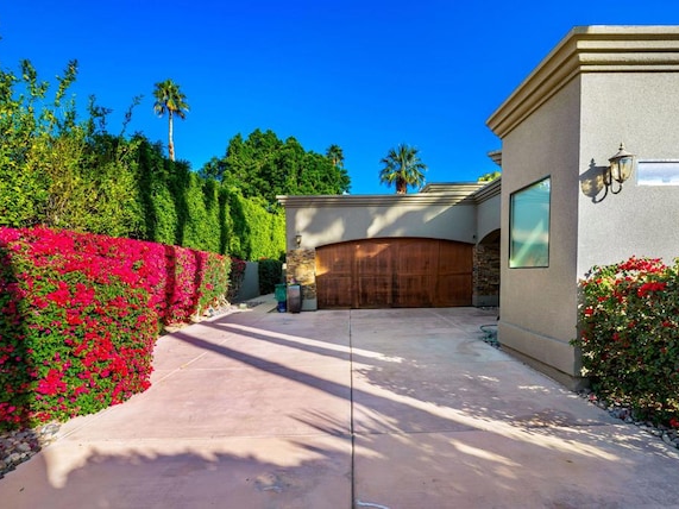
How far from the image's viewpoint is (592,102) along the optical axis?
12.1 feet

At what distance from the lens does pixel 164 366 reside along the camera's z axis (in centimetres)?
481

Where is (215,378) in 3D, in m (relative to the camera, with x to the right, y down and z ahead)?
(-1.56, 1.56, 4.26)

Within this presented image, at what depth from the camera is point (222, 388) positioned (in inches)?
155

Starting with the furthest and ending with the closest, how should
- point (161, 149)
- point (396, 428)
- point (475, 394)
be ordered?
point (161, 149) → point (475, 394) → point (396, 428)

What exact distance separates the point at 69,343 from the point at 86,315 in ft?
0.86

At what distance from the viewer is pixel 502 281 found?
5.52m

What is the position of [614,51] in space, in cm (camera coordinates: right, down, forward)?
(292, -216, 360)

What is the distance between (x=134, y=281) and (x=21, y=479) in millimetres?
1957

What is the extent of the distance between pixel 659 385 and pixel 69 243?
19.6 ft

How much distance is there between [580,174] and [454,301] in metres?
7.45

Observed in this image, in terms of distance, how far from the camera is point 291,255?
1045cm

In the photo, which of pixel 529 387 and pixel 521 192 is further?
pixel 521 192

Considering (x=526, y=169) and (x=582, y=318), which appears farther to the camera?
(x=526, y=169)

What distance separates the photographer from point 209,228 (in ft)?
37.5

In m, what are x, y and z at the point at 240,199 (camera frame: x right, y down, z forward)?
(-4.26, -2.38, 14.61)

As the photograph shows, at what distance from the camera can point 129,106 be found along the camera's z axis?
22.8 feet

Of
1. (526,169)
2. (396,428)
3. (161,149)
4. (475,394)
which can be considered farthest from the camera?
(161,149)

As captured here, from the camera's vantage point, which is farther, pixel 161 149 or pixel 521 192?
pixel 161 149

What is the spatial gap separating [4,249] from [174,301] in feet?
15.5

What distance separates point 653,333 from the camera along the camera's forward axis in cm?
282

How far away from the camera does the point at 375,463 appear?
2377 mm

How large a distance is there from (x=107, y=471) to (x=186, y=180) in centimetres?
897
